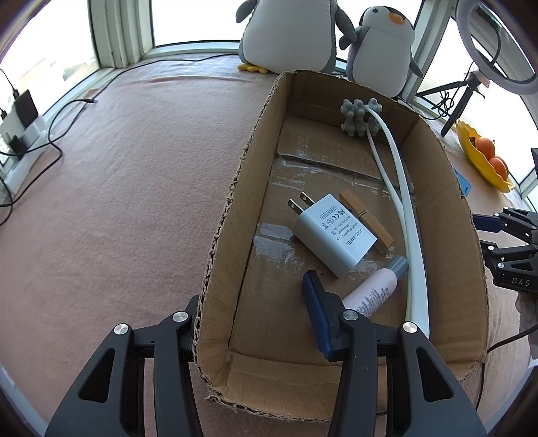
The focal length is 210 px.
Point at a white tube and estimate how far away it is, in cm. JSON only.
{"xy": [417, 311], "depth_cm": 10.2}
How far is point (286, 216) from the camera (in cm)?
15.4
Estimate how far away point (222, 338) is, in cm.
9.1
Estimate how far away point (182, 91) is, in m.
0.246
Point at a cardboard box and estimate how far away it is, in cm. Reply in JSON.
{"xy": [258, 360], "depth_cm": 10.3}
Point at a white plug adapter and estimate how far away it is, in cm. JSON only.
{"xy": [325, 226], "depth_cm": 12.3}
